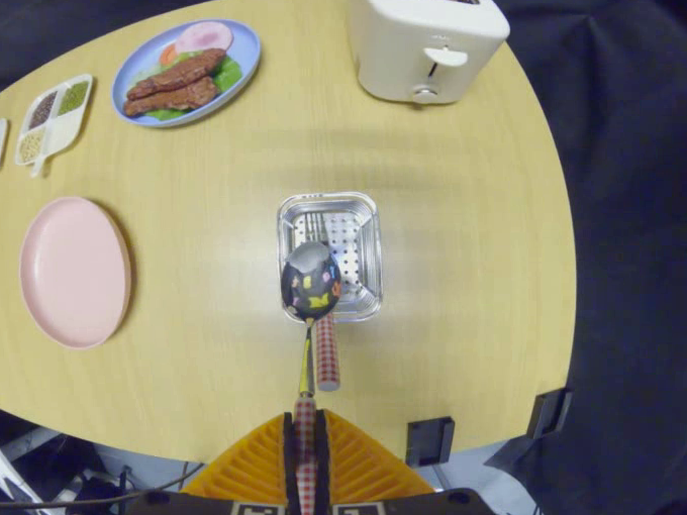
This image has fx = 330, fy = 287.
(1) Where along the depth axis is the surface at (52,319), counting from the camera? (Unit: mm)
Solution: 302mm
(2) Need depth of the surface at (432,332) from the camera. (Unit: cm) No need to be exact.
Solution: 34cm
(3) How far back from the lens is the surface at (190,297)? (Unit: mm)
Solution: 332mm
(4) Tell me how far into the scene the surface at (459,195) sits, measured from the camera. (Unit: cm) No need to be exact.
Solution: 34cm
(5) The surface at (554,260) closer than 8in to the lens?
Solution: No
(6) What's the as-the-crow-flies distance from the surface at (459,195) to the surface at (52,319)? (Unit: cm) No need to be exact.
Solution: 56cm
